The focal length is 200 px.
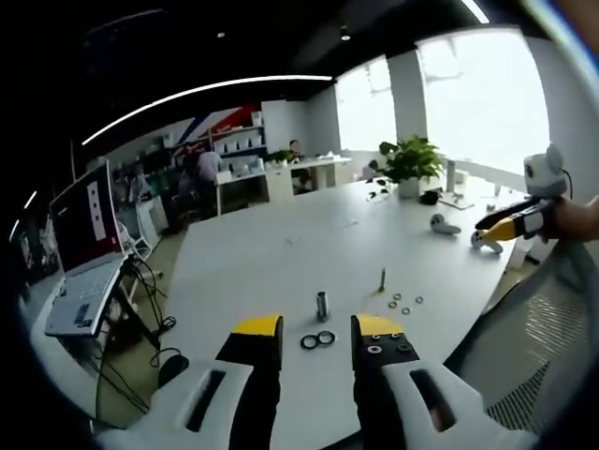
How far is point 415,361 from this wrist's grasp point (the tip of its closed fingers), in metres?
0.08

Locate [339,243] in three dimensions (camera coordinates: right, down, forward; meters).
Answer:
(0.078, 0.045, 0.635)

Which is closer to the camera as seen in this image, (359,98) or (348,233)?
(348,233)

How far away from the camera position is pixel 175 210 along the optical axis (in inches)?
129.48

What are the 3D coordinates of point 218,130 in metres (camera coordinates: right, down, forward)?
(-2.626, -2.674, 4.488)

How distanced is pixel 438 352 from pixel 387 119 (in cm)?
350.5

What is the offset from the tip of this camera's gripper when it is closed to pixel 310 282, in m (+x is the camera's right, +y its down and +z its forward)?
(-0.009, 0.079, 0.346)

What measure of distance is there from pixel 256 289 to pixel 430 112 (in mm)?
2851

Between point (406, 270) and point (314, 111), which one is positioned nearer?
point (406, 270)

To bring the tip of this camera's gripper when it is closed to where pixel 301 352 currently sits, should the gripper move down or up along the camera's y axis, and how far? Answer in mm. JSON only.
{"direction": "down", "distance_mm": 160}

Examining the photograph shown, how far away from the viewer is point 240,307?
407 millimetres

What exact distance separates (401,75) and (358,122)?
5.099 feet

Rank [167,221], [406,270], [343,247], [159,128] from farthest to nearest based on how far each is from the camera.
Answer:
1. [159,128]
2. [167,221]
3. [343,247]
4. [406,270]

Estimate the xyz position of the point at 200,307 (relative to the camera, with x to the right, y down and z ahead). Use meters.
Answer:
(-0.281, 0.192, 0.405)

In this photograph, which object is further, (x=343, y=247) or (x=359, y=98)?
(x=359, y=98)

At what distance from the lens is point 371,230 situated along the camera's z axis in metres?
0.69

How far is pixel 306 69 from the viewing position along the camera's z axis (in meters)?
3.38

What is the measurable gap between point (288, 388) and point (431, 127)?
2930 mm

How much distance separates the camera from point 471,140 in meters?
1.66

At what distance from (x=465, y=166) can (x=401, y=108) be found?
48.19 inches

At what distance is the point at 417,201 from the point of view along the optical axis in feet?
3.05

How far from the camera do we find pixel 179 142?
4094 mm

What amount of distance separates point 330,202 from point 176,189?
4.37 m

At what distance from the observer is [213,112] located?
4.27m

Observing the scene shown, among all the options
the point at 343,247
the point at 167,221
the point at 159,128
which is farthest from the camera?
the point at 159,128

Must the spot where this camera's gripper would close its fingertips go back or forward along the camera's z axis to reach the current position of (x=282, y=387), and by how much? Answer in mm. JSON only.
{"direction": "forward", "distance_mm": 107}

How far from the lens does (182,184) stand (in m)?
3.91
